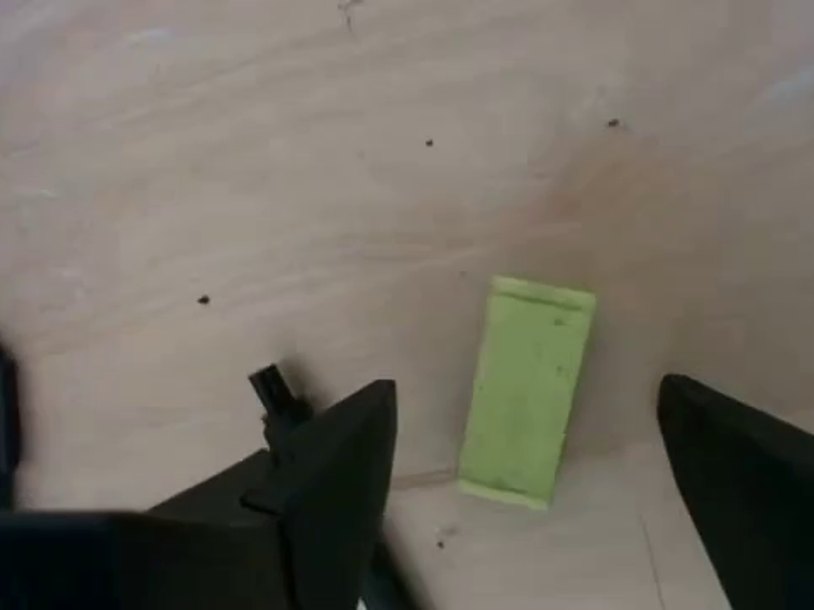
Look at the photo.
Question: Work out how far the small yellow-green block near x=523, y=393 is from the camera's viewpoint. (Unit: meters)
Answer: That's 0.111 meters.

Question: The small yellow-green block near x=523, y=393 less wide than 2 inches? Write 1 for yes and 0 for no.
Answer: 1

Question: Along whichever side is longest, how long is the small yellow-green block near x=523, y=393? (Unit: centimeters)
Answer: Roughly 4.6 centimeters at its longest.

